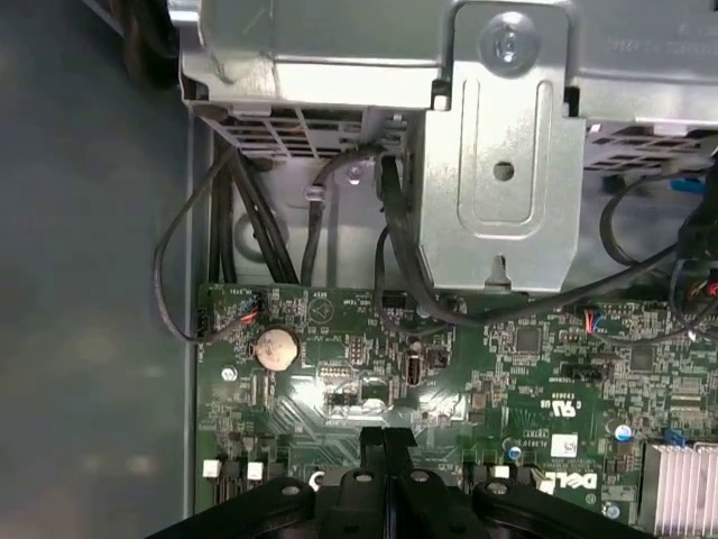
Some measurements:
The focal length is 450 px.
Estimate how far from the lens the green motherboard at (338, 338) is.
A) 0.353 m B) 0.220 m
B) 0.220 m
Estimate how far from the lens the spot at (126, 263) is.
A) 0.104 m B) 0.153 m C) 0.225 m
B) 0.153 m
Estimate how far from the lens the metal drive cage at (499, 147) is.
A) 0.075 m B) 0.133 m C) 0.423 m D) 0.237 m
B) 0.133 m
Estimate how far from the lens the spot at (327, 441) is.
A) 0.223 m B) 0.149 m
A) 0.223 m
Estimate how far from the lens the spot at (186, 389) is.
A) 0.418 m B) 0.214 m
B) 0.214 m
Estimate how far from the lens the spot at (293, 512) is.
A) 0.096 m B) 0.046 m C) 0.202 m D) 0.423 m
A) 0.096 m
